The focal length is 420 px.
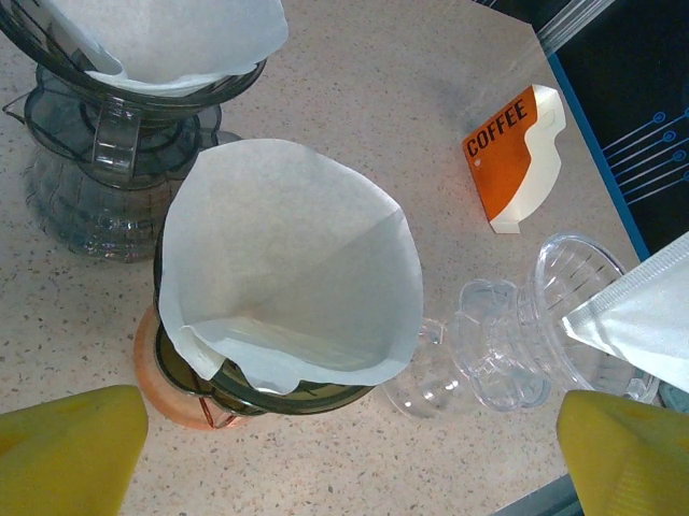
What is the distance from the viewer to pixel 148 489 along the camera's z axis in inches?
9.78

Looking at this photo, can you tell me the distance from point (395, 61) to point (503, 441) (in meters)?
0.457

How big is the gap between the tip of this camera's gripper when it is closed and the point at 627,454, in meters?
0.052

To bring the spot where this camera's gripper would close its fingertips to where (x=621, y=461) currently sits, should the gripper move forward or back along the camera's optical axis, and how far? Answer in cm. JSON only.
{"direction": "back", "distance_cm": 2.0}

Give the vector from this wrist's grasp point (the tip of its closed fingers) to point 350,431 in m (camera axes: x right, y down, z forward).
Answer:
(0.003, 0.101, 0.230)

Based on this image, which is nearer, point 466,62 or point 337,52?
point 337,52

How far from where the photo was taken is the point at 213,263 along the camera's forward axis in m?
0.180

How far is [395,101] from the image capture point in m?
0.505

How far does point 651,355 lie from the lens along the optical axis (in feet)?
0.720

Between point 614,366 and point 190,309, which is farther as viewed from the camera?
point 614,366

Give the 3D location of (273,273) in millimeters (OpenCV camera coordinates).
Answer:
(-35, 8, 210)

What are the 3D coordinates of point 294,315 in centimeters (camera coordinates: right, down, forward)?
(-2.5, 2.9, 21.0)

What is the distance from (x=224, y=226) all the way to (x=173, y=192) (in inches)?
3.96

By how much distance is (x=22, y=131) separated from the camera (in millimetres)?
290

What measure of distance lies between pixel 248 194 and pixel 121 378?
0.173m

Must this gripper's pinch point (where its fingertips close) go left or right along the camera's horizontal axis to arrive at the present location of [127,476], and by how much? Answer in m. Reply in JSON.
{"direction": "left", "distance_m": 0.048}

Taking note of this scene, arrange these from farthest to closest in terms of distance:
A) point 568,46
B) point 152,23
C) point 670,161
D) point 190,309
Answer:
1. point 568,46
2. point 670,161
3. point 152,23
4. point 190,309

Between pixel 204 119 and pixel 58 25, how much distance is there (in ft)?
0.358

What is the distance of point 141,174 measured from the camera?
0.699 feet

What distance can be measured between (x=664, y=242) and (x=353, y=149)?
0.575 meters

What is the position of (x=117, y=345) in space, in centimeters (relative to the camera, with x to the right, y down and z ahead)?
(-14.7, 5.7, 27.0)

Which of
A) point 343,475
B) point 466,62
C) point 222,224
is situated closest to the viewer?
point 222,224

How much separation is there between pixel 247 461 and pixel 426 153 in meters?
0.376

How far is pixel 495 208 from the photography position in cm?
49.1

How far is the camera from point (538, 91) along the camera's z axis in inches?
17.49

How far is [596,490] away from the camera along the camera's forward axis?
8.0cm

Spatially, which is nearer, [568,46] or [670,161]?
[670,161]
